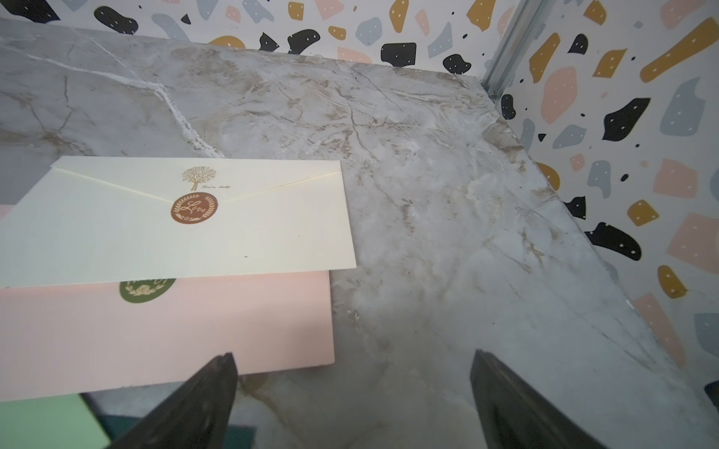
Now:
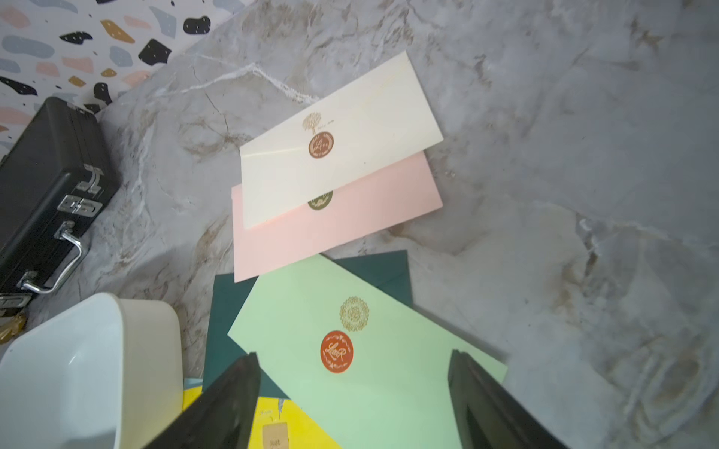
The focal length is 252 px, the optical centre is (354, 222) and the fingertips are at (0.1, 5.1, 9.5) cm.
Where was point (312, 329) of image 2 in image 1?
out of view
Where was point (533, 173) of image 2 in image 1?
[446, 349]
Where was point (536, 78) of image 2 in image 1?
[453, 243]
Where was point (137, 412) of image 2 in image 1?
out of view
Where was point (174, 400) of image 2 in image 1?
out of view
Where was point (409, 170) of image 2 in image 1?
[303, 288]
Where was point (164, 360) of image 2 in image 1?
out of view
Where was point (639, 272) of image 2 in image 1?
out of view
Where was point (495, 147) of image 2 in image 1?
[409, 300]
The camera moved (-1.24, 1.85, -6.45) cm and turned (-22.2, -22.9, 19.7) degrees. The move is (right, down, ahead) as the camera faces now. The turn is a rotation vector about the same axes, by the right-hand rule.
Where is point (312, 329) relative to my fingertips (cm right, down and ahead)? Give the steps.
Match in image 1: out of view, so can't triangulate
Depth by eye ~ 23.1 cm
Right of the camera ~ -3.9 cm
Down from the camera ~ 9.1 cm
From the fingertips = (right, down, depth) - fingertips = (-3.9, 9.1, 23.1) - (0.1, 5.1, 9.5) = (-4.0, 4.0, 13.6) cm
Between the fingers? no
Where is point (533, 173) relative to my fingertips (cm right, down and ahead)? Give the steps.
Match in image 1: (446, 349)
Lens distortion: small
Corrected for the turn = (446, 349) rotated by (22.2, 22.9, -19.7) degrees = (601, 199)
Parallax in x = 601 - 533 = 68 px
Pixels from centre = 601 - 354 = 247 px
Depth = (focal length * move right - pixels from centre * move ahead) / parallax = (252 * (-1.24) - 247 * (-6.45)) / 68 = (-312.48 - (-1593.15)) / 68 = 1280.67 / 68 = 18.8 cm
Right of the camera ~ 13.4 cm
Down from the camera ~ -3.4 cm
From the fingertips = (right, down, depth) - fingertips = (13.4, -3.4, 18.8) - (0.1, 5.1, 9.5) = (13.3, -8.5, 9.3) cm
Between the fingers? no
